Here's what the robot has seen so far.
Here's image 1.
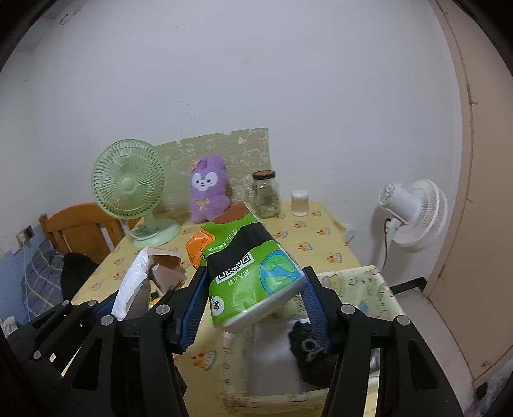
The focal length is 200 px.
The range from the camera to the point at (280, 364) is 20.7 cm.
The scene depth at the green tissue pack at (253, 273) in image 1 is 9.5 cm.
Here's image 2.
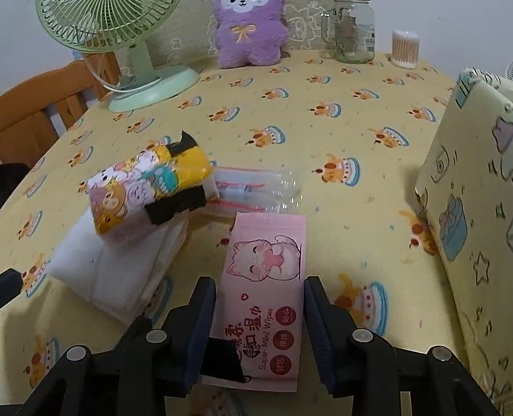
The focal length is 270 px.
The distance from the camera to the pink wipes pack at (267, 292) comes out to 11.6 cm.
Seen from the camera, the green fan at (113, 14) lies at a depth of 25.0 cm.
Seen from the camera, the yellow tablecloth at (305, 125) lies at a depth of 26.0 cm.
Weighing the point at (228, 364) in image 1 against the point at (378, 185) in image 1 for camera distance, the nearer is the point at (228, 364) in image 1.
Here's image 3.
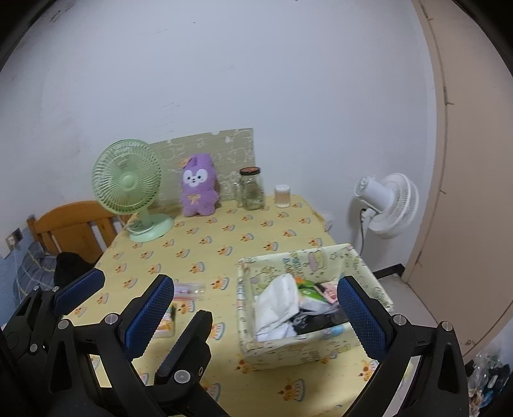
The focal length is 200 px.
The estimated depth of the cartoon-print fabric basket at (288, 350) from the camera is 18.4 cm.
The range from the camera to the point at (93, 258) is 81.1 cm.
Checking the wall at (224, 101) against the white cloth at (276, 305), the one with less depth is the white cloth.
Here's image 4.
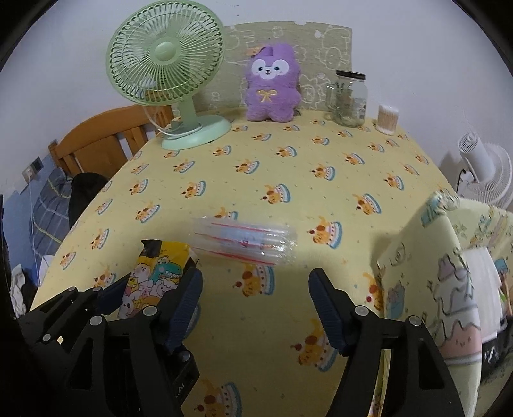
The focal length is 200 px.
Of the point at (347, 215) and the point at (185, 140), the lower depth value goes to the point at (347, 215).
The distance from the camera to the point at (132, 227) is 23.1 cm.
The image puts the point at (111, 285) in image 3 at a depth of 38.6 cm.
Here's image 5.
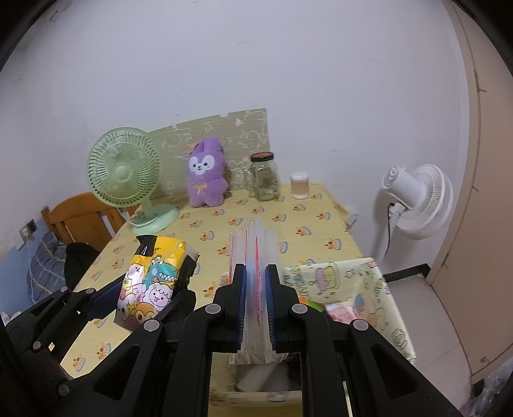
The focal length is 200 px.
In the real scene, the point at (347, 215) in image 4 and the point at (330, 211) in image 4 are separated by 2.1 cm, point to point.
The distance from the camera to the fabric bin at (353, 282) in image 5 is 23.5 cm.
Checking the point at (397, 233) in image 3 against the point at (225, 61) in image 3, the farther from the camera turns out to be the point at (397, 233) in image 3.
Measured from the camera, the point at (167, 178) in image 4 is 30.3 cm away.
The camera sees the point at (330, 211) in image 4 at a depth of 21.8 cm.
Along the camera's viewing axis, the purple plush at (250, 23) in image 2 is 40.0 cm out.
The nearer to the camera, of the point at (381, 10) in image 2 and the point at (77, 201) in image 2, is the point at (77, 201) in image 2.
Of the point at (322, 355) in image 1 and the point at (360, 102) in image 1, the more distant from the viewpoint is the point at (360, 102) in image 1.
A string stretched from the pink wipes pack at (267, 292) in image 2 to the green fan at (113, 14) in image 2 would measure 37.1 cm.
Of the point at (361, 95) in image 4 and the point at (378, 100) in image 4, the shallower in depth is the point at (361, 95) in image 4.
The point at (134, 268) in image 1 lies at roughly 10.6 cm from the camera.
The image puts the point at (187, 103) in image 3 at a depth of 59.9 cm.
